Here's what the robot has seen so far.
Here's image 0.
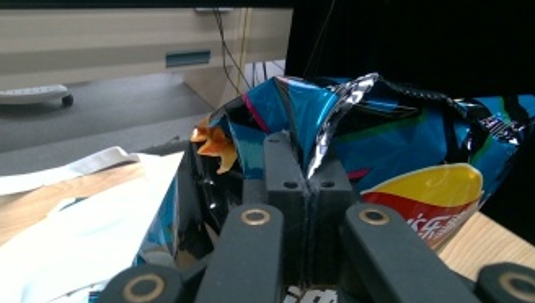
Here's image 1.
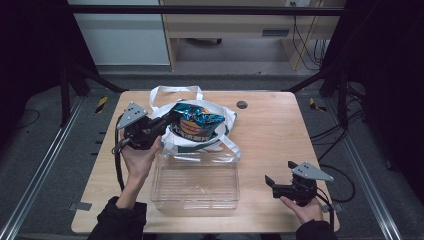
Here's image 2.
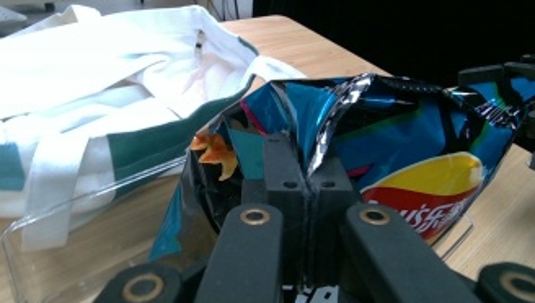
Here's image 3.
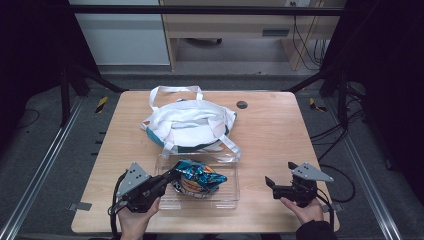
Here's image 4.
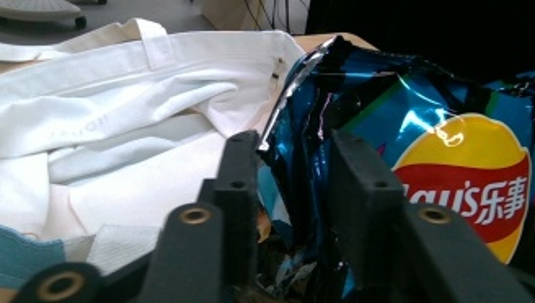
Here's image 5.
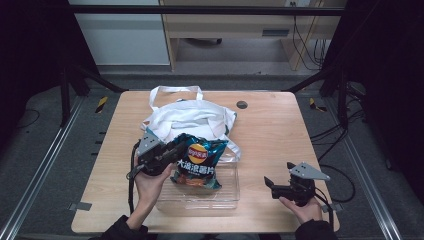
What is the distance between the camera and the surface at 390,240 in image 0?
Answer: 0.2 feet
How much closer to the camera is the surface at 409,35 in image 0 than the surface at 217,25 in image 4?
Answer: 2.1 feet
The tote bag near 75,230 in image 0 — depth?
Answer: 1.1 feet
